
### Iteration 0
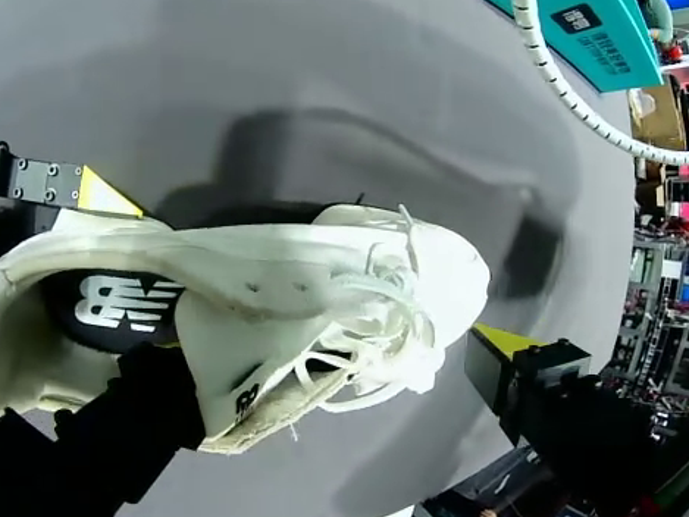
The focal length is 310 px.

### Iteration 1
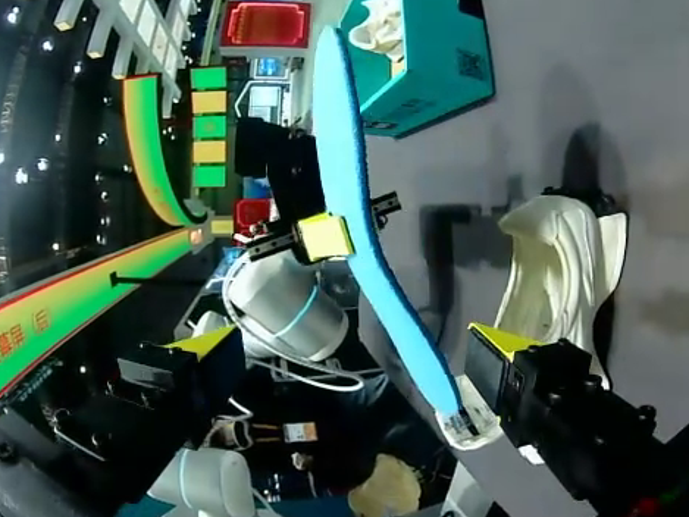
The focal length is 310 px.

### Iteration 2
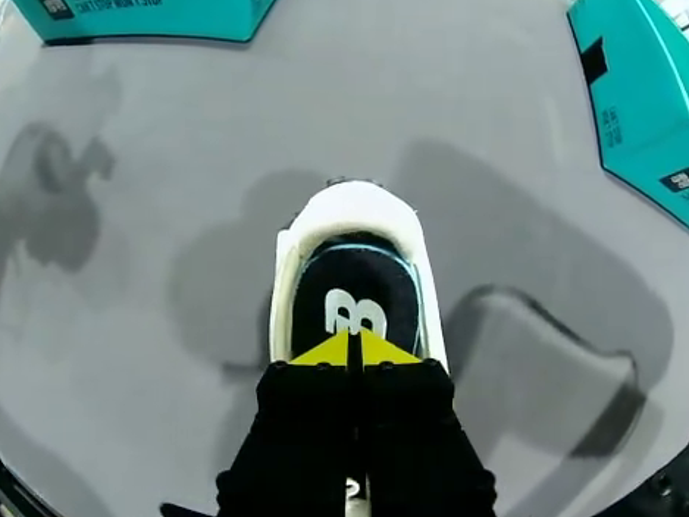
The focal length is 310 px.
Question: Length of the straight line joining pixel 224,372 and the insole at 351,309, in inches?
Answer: 5.1

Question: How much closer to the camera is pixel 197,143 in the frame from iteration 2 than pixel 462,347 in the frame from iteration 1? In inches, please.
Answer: 10.3

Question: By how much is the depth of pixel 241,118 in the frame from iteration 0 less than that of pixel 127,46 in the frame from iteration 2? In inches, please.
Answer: 1.9

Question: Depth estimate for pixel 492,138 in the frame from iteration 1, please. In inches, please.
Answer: 14.6

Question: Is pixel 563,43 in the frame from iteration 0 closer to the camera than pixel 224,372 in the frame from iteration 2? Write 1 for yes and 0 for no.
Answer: 0

